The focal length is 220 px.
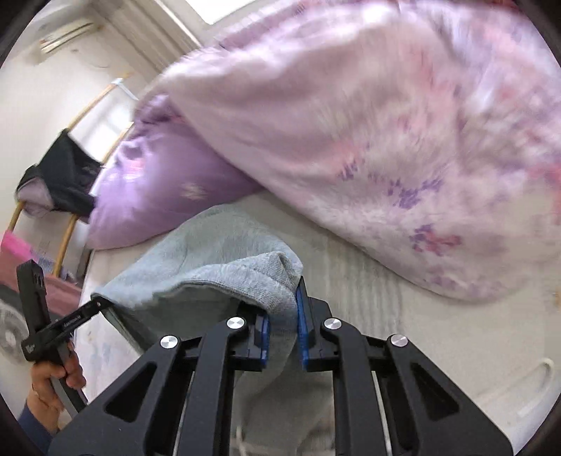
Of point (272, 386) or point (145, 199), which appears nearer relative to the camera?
point (272, 386)

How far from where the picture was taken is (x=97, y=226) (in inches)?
18.69

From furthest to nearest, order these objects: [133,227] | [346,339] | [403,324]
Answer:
[133,227] → [403,324] → [346,339]

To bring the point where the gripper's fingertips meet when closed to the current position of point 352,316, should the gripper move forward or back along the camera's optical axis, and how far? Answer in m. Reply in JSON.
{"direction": "forward", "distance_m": 0.093}

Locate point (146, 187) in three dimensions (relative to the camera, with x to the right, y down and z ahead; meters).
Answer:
(-0.291, -0.091, 0.395)

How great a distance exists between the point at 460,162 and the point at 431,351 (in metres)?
0.201

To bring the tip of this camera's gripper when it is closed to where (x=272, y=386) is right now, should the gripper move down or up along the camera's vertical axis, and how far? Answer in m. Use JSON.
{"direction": "down", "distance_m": 0.120}

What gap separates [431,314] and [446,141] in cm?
18.6

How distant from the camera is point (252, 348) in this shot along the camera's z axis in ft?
0.224

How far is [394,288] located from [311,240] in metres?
0.123

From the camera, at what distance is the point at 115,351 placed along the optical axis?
0.224m

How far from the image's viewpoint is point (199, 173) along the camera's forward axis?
0.353 metres

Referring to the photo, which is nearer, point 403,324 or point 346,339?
point 346,339

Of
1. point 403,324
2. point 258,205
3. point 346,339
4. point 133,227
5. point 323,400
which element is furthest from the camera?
point 133,227

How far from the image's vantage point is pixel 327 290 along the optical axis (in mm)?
249

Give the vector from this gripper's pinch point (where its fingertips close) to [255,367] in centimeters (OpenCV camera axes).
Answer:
(-1.1, 1.2, -6.4)

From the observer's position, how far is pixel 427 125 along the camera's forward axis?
17.4 centimetres

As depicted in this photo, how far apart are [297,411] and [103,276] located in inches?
28.06

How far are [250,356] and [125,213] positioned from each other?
0.510m

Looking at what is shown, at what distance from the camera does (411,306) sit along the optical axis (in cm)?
19.8

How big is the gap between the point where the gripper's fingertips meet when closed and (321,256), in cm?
14.9

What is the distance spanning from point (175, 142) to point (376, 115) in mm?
407

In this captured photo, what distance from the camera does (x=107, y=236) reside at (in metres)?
0.472

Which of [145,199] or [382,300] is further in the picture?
[145,199]

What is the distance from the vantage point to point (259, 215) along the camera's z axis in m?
0.341

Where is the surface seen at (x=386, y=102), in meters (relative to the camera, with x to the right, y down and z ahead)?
(0.114, -0.138, 0.188)

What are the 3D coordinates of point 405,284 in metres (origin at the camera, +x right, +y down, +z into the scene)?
(0.139, 0.062, 0.212)
